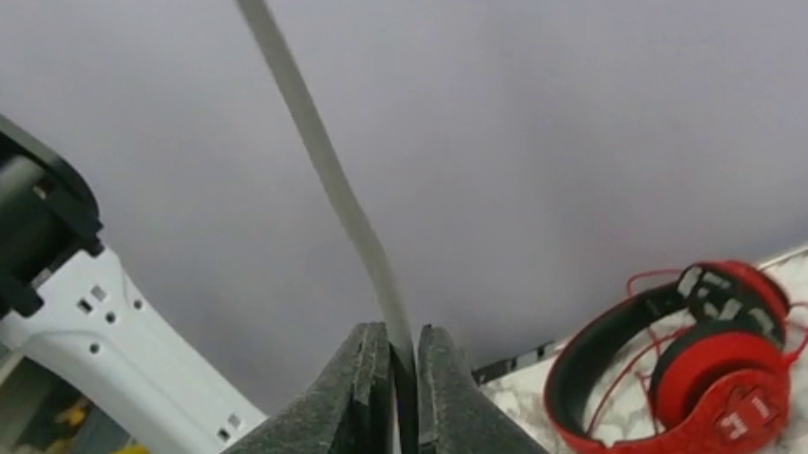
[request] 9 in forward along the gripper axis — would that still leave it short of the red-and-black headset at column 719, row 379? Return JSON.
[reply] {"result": false}
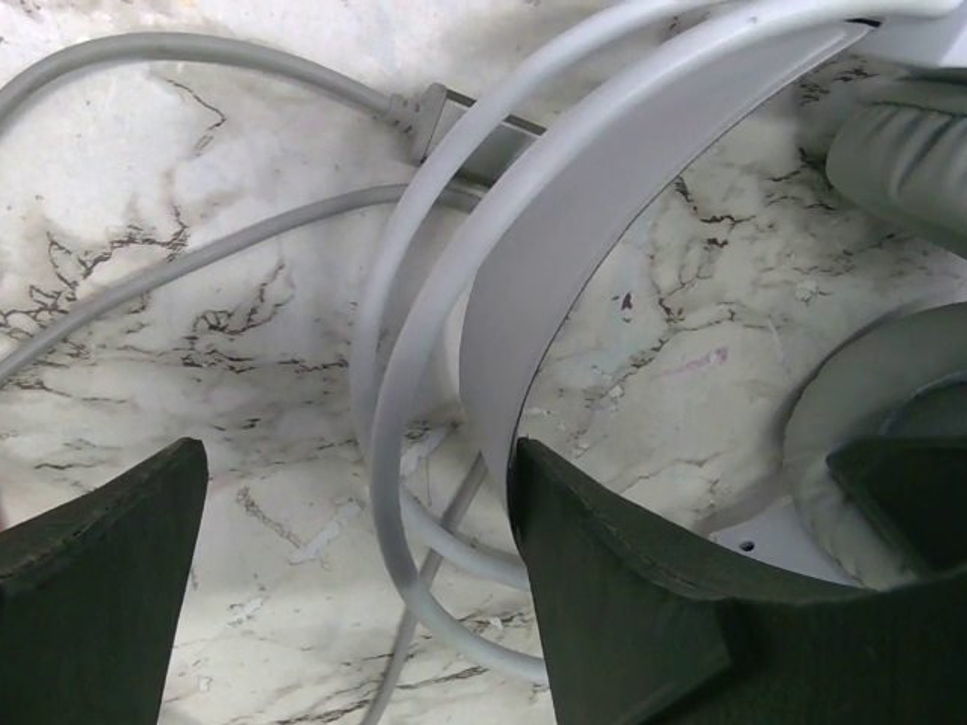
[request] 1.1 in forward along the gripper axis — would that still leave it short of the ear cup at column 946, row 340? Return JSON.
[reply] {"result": true}
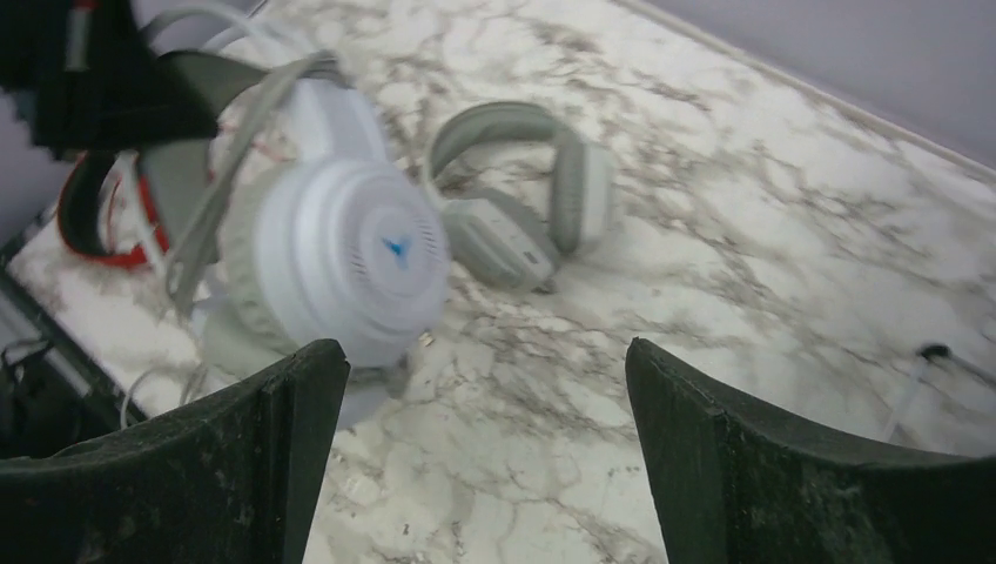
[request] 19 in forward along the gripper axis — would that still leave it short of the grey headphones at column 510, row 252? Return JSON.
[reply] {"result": false}
